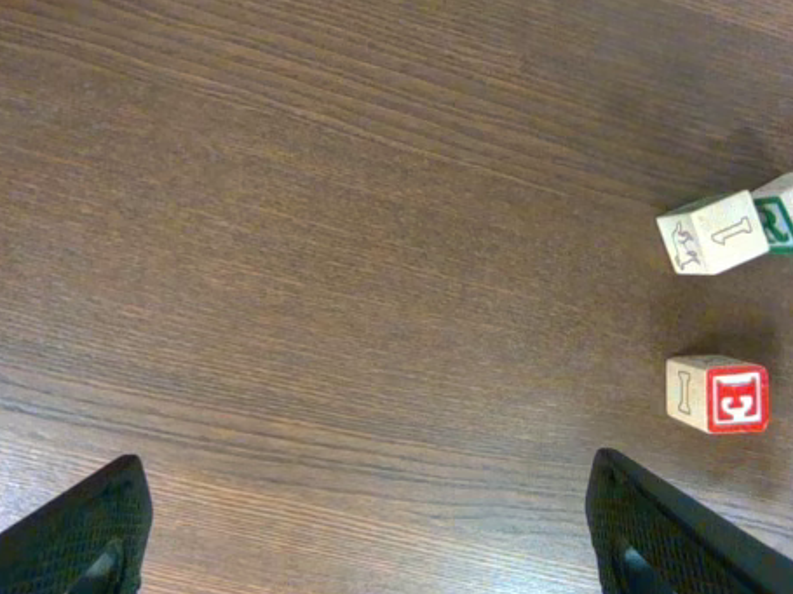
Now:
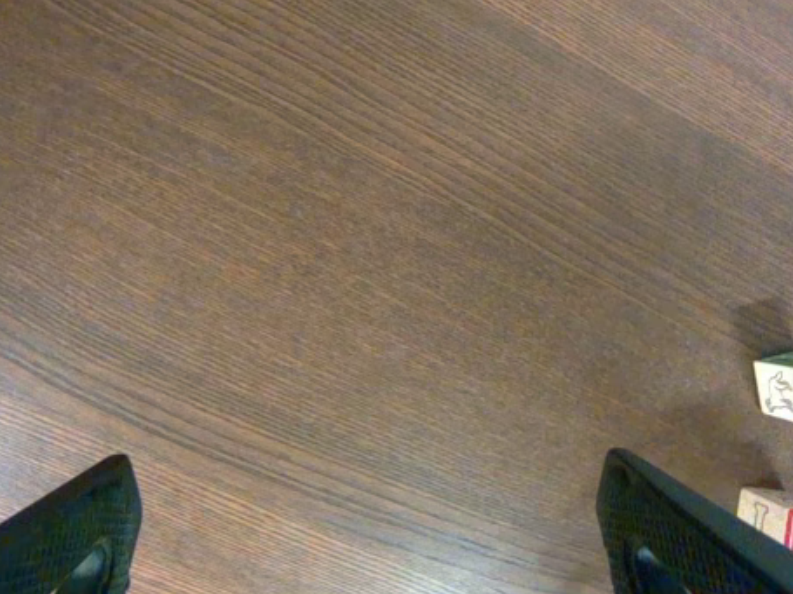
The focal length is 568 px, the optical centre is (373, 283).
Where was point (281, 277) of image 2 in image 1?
[109, 226]
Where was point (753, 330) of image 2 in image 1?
[650, 183]
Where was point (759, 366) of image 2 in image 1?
[661, 222]
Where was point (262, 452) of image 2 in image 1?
[128, 410]
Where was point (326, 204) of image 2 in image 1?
[141, 139]
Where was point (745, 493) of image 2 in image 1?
[670, 365]
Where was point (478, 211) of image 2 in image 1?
[308, 113]
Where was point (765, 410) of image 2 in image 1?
[678, 269]
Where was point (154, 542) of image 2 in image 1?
hidden
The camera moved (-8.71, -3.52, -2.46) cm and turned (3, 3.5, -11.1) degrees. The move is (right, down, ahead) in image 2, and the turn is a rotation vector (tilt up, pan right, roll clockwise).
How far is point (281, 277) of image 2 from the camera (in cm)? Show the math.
Same point in image 1: (109, 226)
Lens distortion: small
Corrected for the turn = (109, 226) rotated by (-3, -3.5, 11.1) degrees = (81, 200)
Parallax in x = 81 - 281 = -200 px
Pixels from centre = 81 - 373 = -292 px
Depth = (focal length * move right - pixels from centre * move ahead) / parallax = (568 * (-8.71) - (-292) * (-2.46)) / (-200) = (-4947.28 - 718.32) / (-200) = -5665.6 / (-200) = 28.3 cm
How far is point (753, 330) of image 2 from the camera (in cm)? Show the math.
Same point in image 1: (650, 183)
Lens distortion: small
Corrected for the turn = (650, 183) rotated by (-3, -3.5, 11.1) degrees = (618, 265)
Parallax in x = 618 - 753 = -135 px
Pixels from centre = 618 - 373 = 245 px
Depth = (focal length * move right - pixels from centre * move ahead) / parallax = (568 * (-8.71) - 245 * (-2.46)) / (-135) = (-4947.28 - (-602.7)) / (-135) = -4344.58 / (-135) = 32.2 cm
